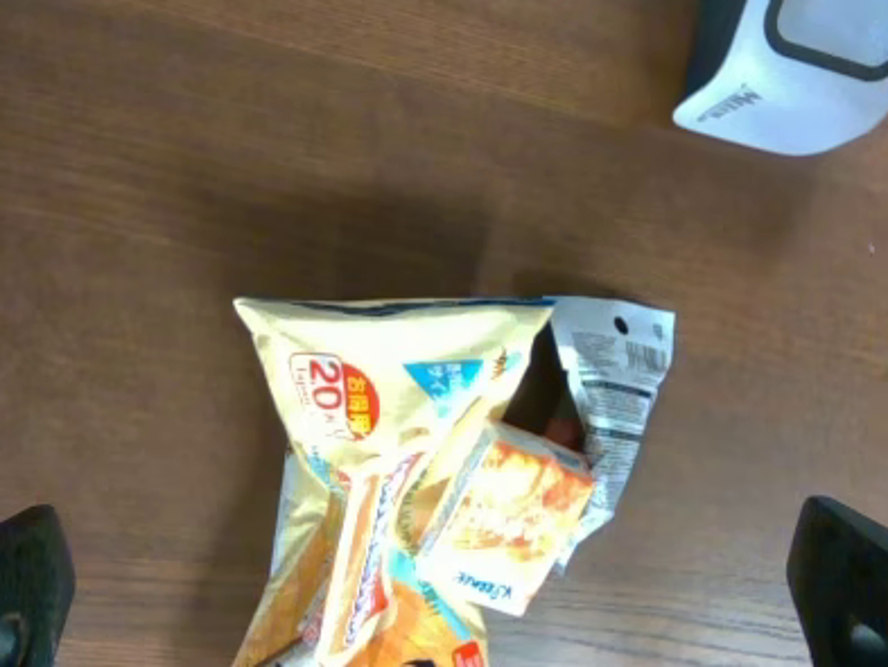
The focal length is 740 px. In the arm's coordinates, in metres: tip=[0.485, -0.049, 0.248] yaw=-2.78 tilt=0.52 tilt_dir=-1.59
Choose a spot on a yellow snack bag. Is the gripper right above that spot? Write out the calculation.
Yellow snack bag: at (392, 374)
Where the gripper would land: (331, 385)
Gap right in the picture ≈ 0.024 m
Gap up in the picture ≈ 0.003 m
Picture right, in the arm's axes = (cos(yaw), sin(yaw)) = (cos(-2.78), sin(-2.78)) = (-0.935, -0.354)
Picture up, in the arm's axes = (-sin(yaw), cos(yaw)) = (0.354, -0.935)
Move = gap right · picture right + gap up · picture up = 0.024 · (-0.935, -0.354) + 0.003 · (0.354, -0.935) = (-0.021, -0.011) m
Target = tip + move = (0.485, -0.049) + (-0.021, -0.011) = (0.464, -0.060) m
Length of the move = √((-0.021)² + (-0.011)²) = 0.024 m
Lined up (within 0.02 m)? 0.024 ≥ 0.02, so no
